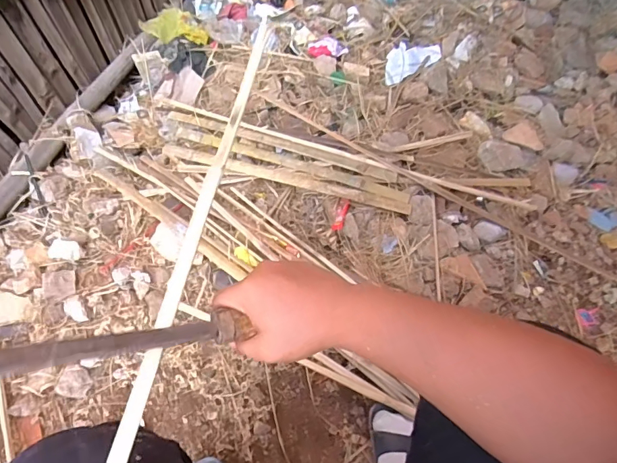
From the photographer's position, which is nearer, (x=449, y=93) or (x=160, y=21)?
(x=449, y=93)

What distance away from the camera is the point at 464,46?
1.168 m

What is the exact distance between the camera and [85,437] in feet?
1.212

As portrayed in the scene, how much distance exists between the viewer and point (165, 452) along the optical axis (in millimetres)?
394

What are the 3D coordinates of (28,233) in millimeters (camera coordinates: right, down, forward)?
(-557, 5, 843)

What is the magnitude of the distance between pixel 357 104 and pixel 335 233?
367mm

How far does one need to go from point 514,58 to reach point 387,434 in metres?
1.025

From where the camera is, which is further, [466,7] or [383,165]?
[466,7]

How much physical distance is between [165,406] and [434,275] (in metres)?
0.558

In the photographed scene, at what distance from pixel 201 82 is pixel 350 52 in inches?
16.24

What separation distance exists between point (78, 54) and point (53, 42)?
7.0 centimetres

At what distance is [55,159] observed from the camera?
936 millimetres

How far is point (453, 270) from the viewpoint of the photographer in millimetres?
854

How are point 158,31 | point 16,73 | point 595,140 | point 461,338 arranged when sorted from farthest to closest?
point 158,31
point 595,140
point 16,73
point 461,338

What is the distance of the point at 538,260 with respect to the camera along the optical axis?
2.896 ft

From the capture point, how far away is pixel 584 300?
85.4cm

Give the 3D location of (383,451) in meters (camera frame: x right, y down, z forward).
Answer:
(0.120, 0.352, 0.678)

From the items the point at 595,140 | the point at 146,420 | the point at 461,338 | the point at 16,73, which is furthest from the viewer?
the point at 595,140

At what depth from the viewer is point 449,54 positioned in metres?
1.162

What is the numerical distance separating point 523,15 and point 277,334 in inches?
52.69

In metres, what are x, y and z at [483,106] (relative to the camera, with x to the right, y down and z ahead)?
(0.443, -0.318, 1.077)

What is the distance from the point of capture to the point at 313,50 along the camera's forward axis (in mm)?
1148

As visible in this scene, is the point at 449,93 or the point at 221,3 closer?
the point at 449,93
